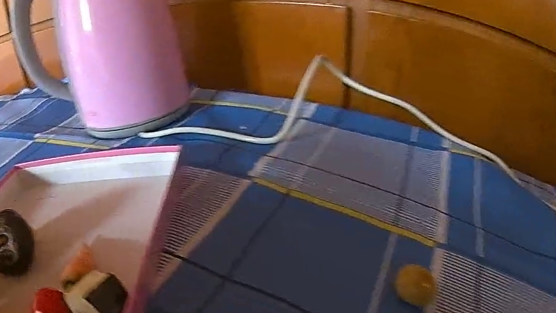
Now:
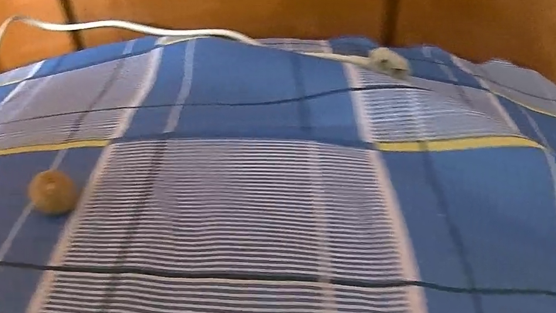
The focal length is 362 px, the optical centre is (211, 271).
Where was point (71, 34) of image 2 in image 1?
[350, 92]
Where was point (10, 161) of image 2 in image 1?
[339, 220]
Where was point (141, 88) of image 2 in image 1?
[440, 192]
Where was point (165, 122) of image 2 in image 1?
[475, 243]
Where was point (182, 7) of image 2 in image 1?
[456, 112]
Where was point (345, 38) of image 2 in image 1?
out of view
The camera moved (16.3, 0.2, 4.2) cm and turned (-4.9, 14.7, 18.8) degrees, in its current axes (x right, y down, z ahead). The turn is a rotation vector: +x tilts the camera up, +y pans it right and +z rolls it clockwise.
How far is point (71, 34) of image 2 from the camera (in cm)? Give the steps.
In image 1: (350, 92)
Lens distortion: too large to triangulate
Depth by eye ≈ 36.9 cm
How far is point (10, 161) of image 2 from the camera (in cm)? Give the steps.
In image 1: (339, 220)
Lens distortion: too large to triangulate
Depth by eye ≈ 23.8 cm
